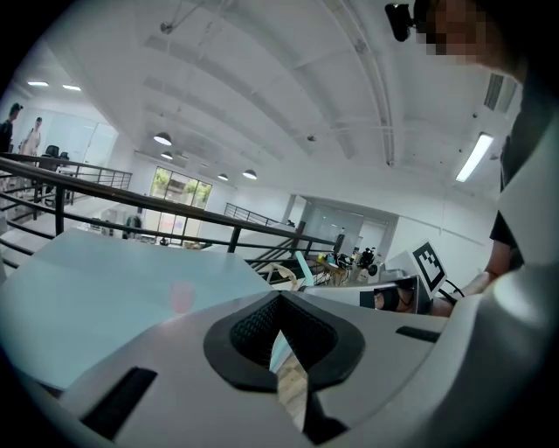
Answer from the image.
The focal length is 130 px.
1. What's the camera depth reading for the cup at x=181, y=297?
Around 0.42 m.
2. Let me know the depth of the point at x=254, y=184.
Around 6.60 m.
3. The point at x=276, y=118 or the point at x=266, y=132, farther from camera?
The point at x=266, y=132.
4. Given the point at x=326, y=171 and the point at x=348, y=147, return the one closer to the camera.
The point at x=348, y=147.
5. Which is at less depth: the point at x=230, y=128 or the point at x=307, y=128?
The point at x=307, y=128.
6. How far is the point at x=276, y=118 from the cup at x=181, y=297?
Around 4.30 m.
